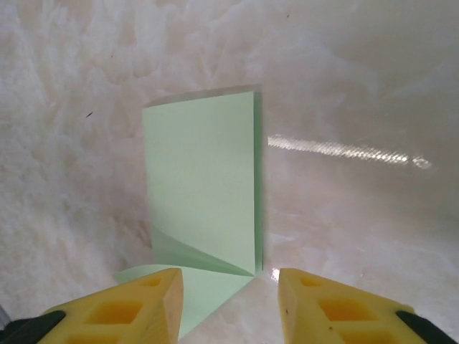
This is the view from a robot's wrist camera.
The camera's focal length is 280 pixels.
| Euclidean distance to the paper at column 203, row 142 from fingertips | 96 millimeters |
